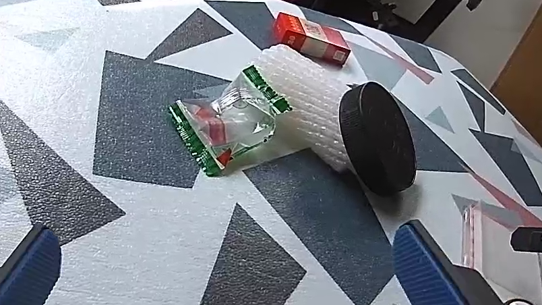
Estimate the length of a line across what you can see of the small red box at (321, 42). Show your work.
Actual size ≈ 9.8 cm
Endpoints: (274, 27), (350, 52)
Apparent size = √((350 - 274)² + (52 - 27)²) = 80 px
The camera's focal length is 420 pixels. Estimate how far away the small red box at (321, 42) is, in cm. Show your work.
Distance = focal length · actual size / apparent size = 420 · 9.8 / 80 = 51.5 cm
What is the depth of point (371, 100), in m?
0.311
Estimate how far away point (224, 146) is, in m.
0.290
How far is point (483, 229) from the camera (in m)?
0.316
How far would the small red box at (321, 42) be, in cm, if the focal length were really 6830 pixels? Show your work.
Distance = focal length · actual size / apparent size = 6830 · 9.8 / 80 = 836.7 cm
